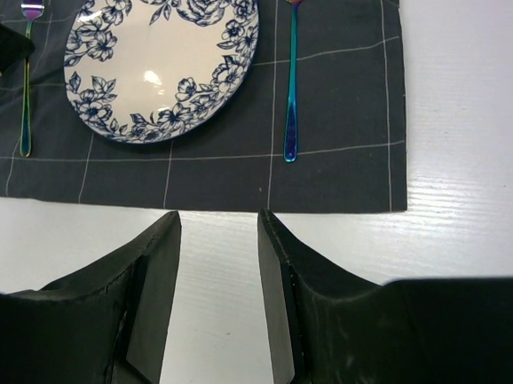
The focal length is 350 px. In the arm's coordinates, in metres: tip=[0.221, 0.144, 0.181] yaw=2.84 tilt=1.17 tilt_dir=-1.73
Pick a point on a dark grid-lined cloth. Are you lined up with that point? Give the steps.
Dark grid-lined cloth: at (227, 166)
Where the gripper would land if it went straight down: (282, 244)
Gap right in the image ≈ -0.046 m
Gap up in the image ≈ 0.071 m
Image right, in the arm's axes = (cos(yaw), sin(yaw)) = (cos(2.84), sin(2.84)) = (-0.955, 0.297)
Image up, in the arm's axes = (-sin(yaw), cos(yaw)) = (-0.297, -0.955)
Move = gap right × image right + gap up × image up = -0.046 × (-0.955, 0.297) + 0.071 × (-0.297, -0.955) = (0.023, -0.081) m
Goal = tip + move = (0.221, 0.144) + (0.023, -0.081) = (0.244, 0.063) m
Length of the move = √(0.023² + (-0.081)²) = 0.084 m
Lined up (within 0.02 m)? 0.084 ≥ 0.02, so no
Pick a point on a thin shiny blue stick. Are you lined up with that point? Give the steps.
Thin shiny blue stick: at (291, 139)
Where the gripper would land if it went straight down: (282, 244)
Gap right in the image ≈ 0.013 m
Gap up in the image ≈ 0.089 m
Image right, in the arm's axes = (cos(yaw), sin(yaw)) = (cos(2.84), sin(2.84)) = (-0.955, 0.297)
Image up, in the arm's axes = (-sin(yaw), cos(yaw)) = (-0.297, -0.955)
Move = gap right × image right + gap up × image up = 0.013 × (-0.955, 0.297) + 0.089 × (-0.297, -0.955) = (-0.039, -0.081) m
Goal = tip + move = (0.221, 0.144) + (-0.039, -0.081) = (0.182, 0.063) m
Length of the move = √((-0.039)² + (-0.081)²) = 0.090 m
Lined up (within 0.02 m)? 0.090 ≥ 0.02, so no
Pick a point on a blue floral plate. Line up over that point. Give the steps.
Blue floral plate: at (161, 47)
Where the gripper would land if it went straight down: (282, 244)
Gap right in the image ≈ -0.113 m
Gap up in the image ≈ 0.201 m
Image right, in the arm's axes = (cos(yaw), sin(yaw)) = (cos(2.84), sin(2.84)) = (-0.955, 0.297)
Image up, in the arm's axes = (-sin(yaw), cos(yaw)) = (-0.297, -0.955)
Move = gap right × image right + gap up × image up = -0.113 × (-0.955, 0.297) + 0.201 × (-0.297, -0.955) = (0.048, -0.226) m
Goal = tip + move = (0.221, 0.144) + (0.048, -0.226) = (0.269, -0.082) m
Length of the move = √(0.048² + (-0.226)²) = 0.231 m
Lined up before moving (within 0.02 m)? 0.231 ≥ 0.02, so no
